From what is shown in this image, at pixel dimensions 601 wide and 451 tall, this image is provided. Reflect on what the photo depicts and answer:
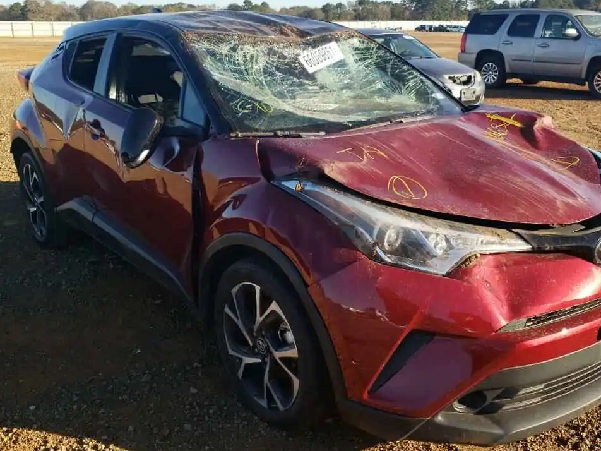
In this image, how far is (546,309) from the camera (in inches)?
84.9

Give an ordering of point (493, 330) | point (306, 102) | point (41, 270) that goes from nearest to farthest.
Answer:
point (493, 330) < point (306, 102) < point (41, 270)

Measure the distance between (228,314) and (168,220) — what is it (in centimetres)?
65

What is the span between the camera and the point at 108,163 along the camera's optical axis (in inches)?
145

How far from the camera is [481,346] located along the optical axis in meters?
2.10

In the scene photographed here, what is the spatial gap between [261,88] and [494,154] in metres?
1.23

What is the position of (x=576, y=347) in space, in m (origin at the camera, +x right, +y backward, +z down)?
(1.02, -2.22, 0.45)

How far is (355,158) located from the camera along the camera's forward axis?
2627 mm

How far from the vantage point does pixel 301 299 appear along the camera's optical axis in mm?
2361

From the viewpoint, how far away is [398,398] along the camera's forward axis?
219 centimetres

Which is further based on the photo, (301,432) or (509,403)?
(301,432)

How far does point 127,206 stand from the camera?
3.54m

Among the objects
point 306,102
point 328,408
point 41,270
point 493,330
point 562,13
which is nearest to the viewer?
point 493,330

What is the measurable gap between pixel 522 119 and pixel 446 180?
1.22 m

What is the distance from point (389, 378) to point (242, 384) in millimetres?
927

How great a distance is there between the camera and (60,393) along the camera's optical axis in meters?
3.14

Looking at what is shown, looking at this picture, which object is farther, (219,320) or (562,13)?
(562,13)

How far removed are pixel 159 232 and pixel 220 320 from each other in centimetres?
67

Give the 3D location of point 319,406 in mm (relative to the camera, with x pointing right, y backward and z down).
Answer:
(79, -2488, 726)

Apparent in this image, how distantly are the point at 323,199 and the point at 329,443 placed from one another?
3.63 feet

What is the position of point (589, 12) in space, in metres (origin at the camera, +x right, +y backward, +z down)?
(6.41, -13.08, -4.72)

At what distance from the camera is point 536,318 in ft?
7.09

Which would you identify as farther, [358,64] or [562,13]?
[562,13]
